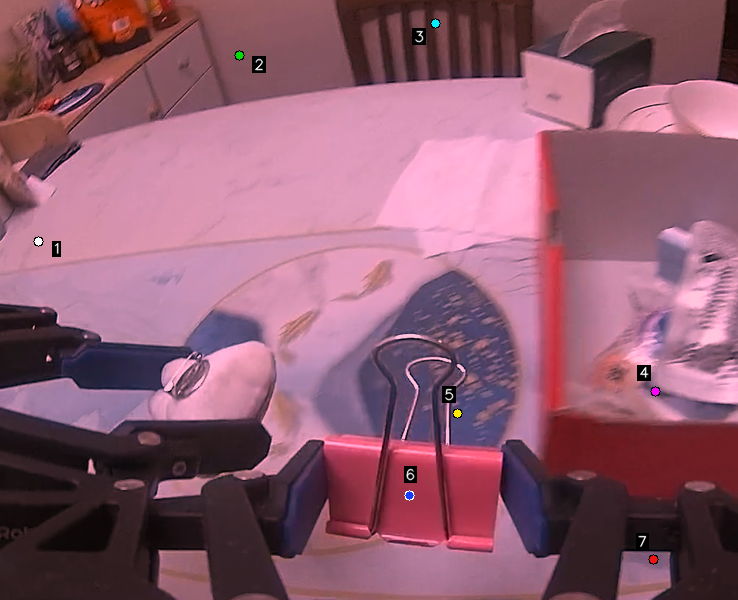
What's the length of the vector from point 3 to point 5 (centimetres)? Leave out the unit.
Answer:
110
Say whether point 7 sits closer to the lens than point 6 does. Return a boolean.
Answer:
false
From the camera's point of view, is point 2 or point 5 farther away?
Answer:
point 2
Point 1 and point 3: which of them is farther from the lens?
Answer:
point 3
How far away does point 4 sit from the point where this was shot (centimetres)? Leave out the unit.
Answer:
24
